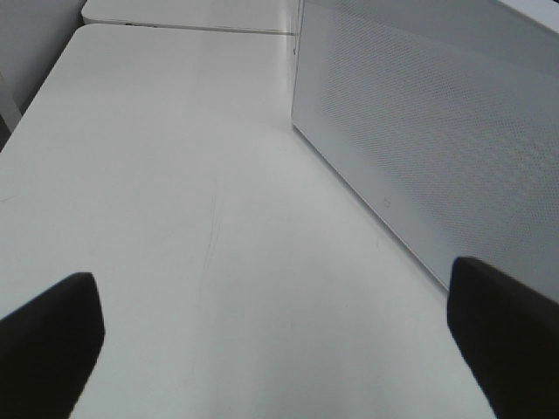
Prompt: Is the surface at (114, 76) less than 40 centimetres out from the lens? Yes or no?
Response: no

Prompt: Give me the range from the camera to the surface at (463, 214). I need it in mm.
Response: 342

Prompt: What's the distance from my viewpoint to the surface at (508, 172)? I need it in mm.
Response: 292

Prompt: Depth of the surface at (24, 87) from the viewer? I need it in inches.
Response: 24.0

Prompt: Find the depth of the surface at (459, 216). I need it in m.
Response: 0.346

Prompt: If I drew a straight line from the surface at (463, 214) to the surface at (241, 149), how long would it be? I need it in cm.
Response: 26.4

